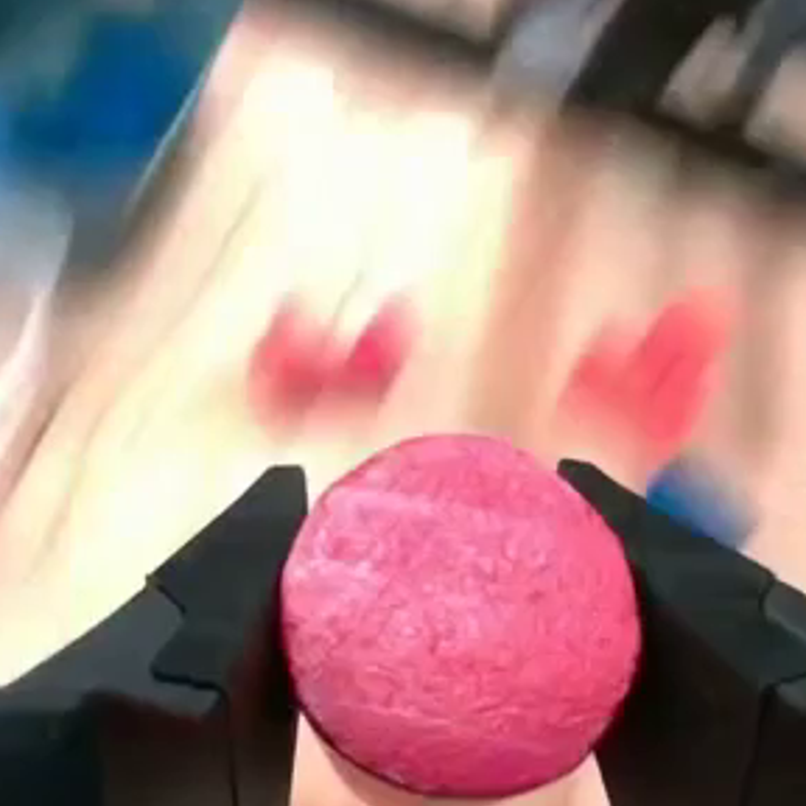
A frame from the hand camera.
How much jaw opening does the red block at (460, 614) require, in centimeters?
about 3.0 cm
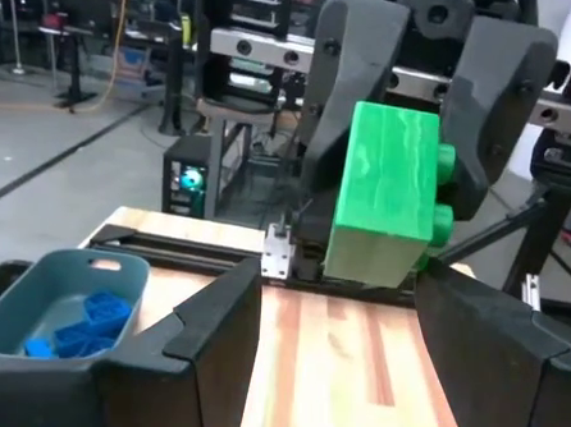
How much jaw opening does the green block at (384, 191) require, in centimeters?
about 2.5 cm
